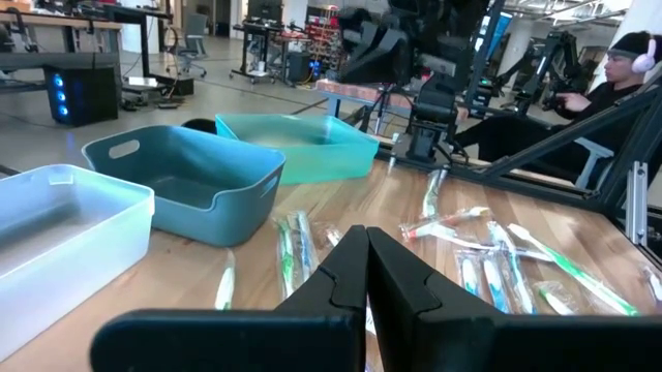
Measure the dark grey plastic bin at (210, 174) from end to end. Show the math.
Real size ≈ 20.6 cm
Edge pixels: (87, 159), (272, 204)
Size in the image = √((272 − 87)² + (204 − 159)²) = 190 px
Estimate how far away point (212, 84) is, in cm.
517.0
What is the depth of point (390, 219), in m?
0.496
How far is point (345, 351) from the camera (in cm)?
3.6
